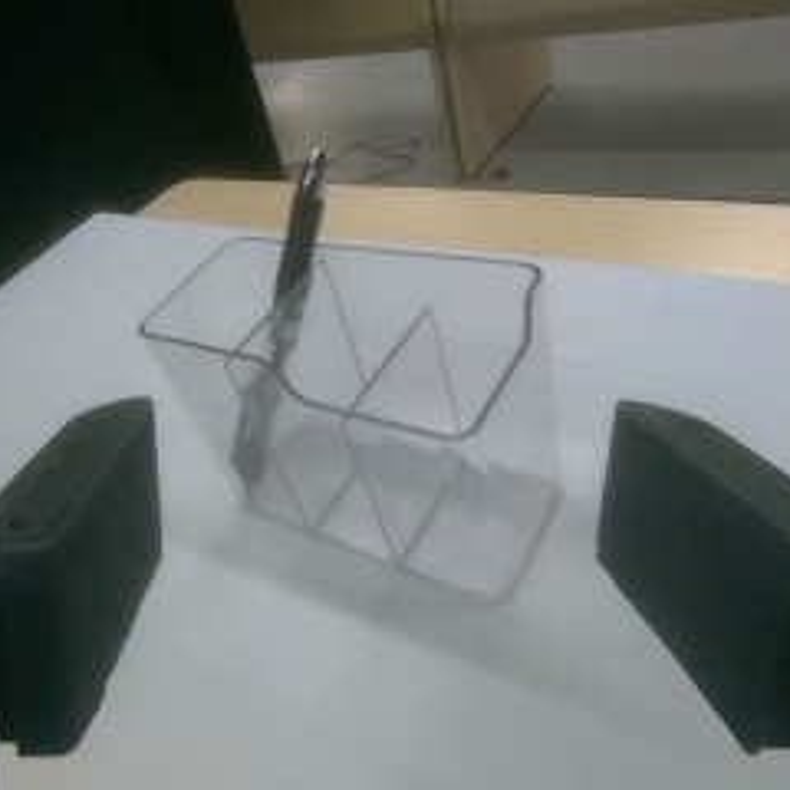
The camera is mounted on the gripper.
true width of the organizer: 134 millimetres
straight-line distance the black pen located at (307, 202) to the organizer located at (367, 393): 72 millimetres
